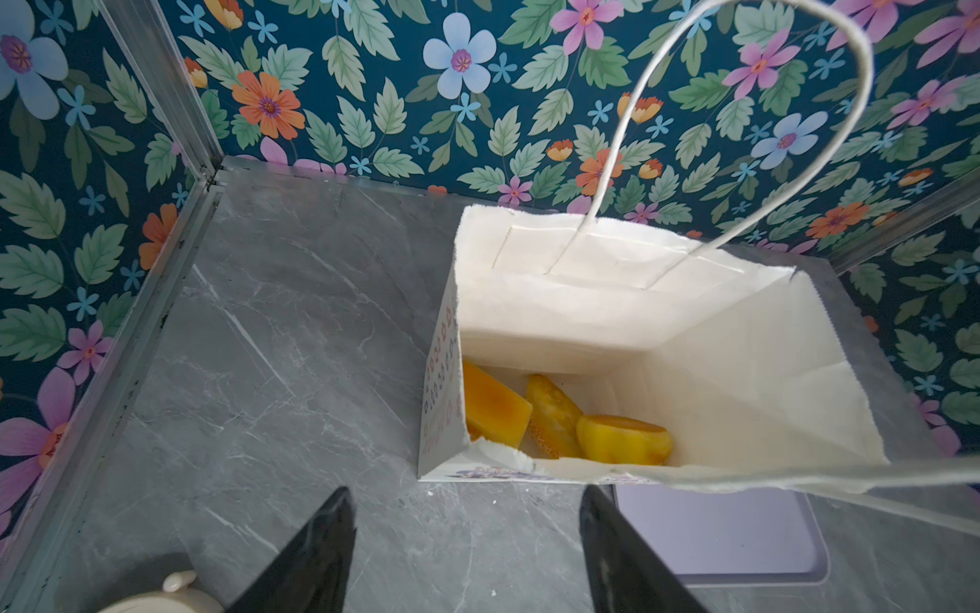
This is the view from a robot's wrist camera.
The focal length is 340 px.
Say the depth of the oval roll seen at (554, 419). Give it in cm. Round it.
36 centimetres
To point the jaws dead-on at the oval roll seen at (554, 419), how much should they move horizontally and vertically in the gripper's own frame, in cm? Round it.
9 centimetres right, 17 centimetres down
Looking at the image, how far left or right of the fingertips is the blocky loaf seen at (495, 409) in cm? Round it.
3 centimetres right
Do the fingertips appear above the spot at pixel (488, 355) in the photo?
no
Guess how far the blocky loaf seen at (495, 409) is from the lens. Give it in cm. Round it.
33 centimetres
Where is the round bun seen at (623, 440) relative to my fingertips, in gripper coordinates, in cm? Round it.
13 centimetres right, 14 centimetres down, 15 centimetres forward
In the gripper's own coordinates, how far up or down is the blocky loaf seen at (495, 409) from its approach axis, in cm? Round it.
14 centimetres down
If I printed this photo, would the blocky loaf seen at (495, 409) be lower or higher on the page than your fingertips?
higher
